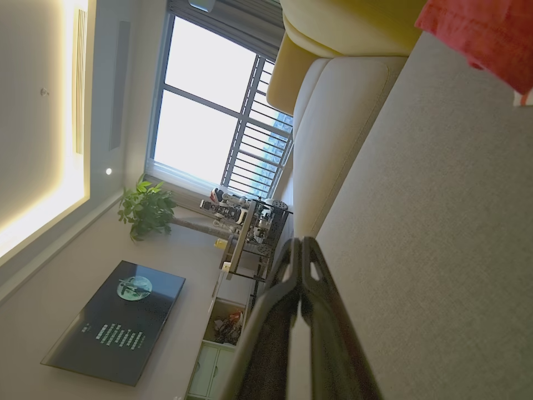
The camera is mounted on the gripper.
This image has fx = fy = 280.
Determine the physical width of the dark television at (113, 322).
[1] 0.77m
[2] 1.10m
Answer: 1
What length does the dark television at (113, 322) have?
[1] 2.09m
[2] 1.14m
Answer: 2
Which of these two is further from the camera: the dark television at (113, 322), the garment at (519, 45)?
[1] the garment
[2] the dark television
Answer: 2
